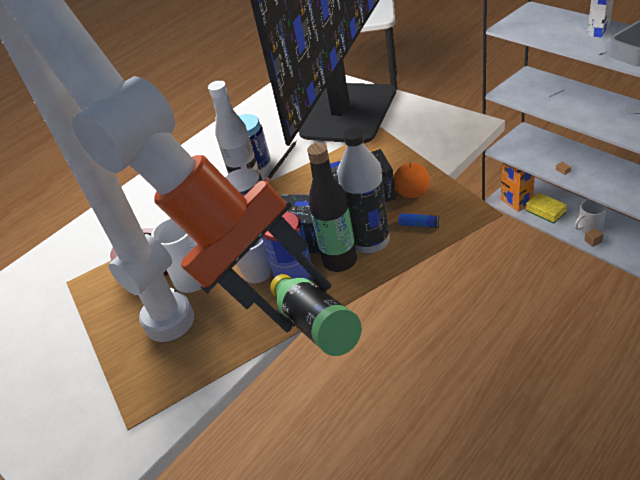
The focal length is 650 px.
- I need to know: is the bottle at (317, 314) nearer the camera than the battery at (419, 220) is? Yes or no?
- Yes.
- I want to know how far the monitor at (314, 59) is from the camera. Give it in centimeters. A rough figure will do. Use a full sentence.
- From the lens, the monitor at (314, 59) is about 120 cm away.
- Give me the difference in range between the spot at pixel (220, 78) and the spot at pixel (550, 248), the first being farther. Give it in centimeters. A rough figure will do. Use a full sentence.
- Depth-wise, the spot at pixel (220, 78) exceeds the spot at pixel (550, 248) by 125 cm.
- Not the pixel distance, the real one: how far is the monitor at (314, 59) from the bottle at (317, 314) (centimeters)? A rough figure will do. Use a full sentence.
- The real-world distance between the monitor at (314, 59) and the bottle at (317, 314) is approximately 68 cm.
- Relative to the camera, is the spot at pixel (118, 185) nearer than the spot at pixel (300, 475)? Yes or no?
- Yes.
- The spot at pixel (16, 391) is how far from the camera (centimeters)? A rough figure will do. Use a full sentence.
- The estimated depth of the spot at pixel (16, 391) from the camera is 101 cm.
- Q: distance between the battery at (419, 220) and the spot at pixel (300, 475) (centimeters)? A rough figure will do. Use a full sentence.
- The battery at (419, 220) and the spot at pixel (300, 475) are 93 cm apart.
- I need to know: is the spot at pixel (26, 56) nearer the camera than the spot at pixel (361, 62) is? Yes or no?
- Yes.
